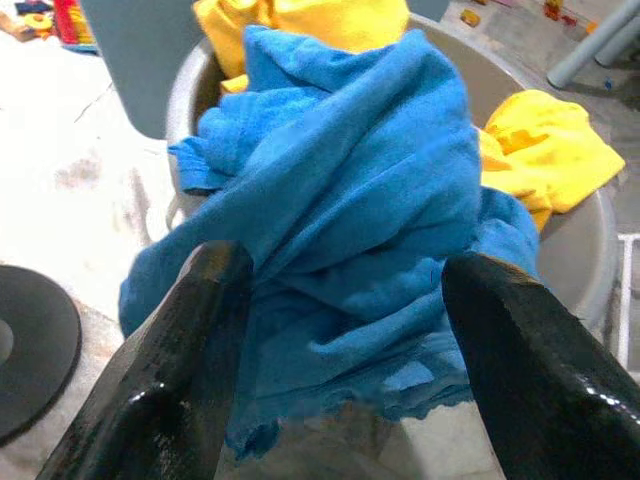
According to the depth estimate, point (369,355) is 170 millimeters from the camera.
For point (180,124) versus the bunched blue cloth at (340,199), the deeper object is point (180,124).
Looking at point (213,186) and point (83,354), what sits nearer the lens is point (213,186).
